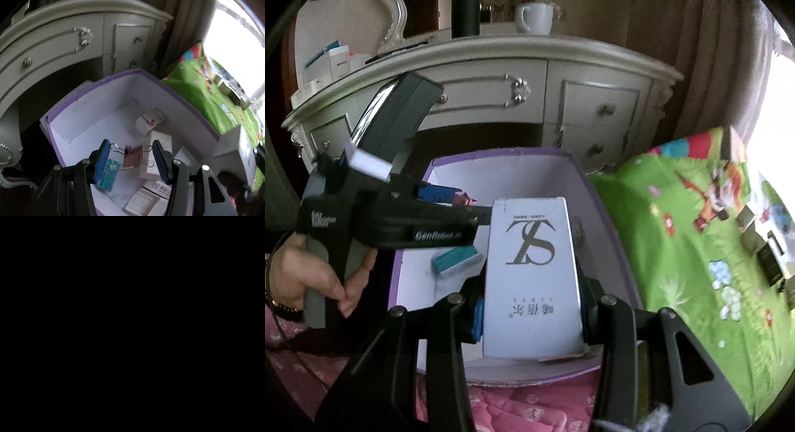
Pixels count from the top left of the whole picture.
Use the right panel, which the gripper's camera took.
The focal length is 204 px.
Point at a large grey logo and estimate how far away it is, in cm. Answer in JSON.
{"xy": [530, 266], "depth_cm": 9.2}
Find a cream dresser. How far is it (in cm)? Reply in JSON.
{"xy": [496, 83], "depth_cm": 37.1}
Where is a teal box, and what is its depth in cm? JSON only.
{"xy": [457, 261], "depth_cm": 29.0}
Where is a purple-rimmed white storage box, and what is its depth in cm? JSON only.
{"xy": [496, 154], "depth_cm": 33.9}
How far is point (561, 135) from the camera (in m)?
0.456
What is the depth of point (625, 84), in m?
0.377
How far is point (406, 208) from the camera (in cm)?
10.2
